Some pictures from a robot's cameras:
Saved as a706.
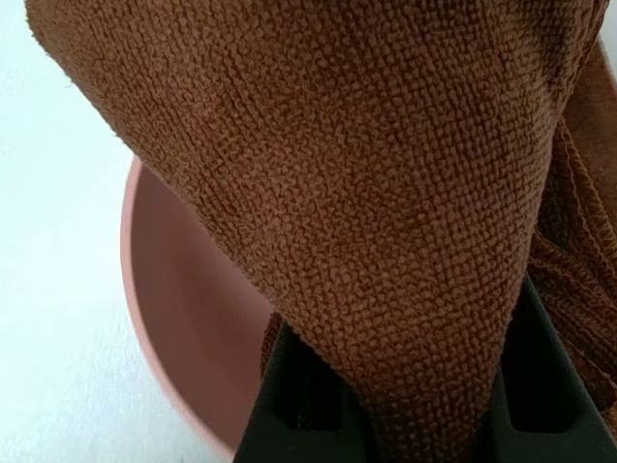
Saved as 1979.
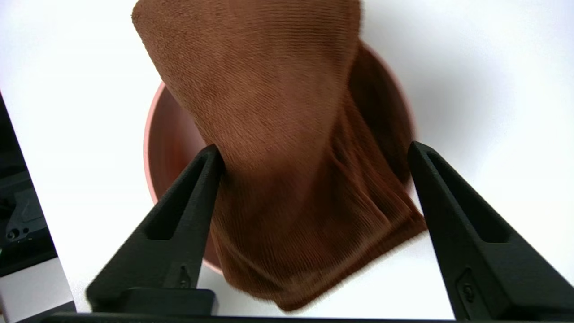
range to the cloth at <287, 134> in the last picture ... 11.9 centimetres
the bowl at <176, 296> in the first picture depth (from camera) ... 21.1 centimetres
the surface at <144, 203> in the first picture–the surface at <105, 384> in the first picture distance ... 8.1 centimetres
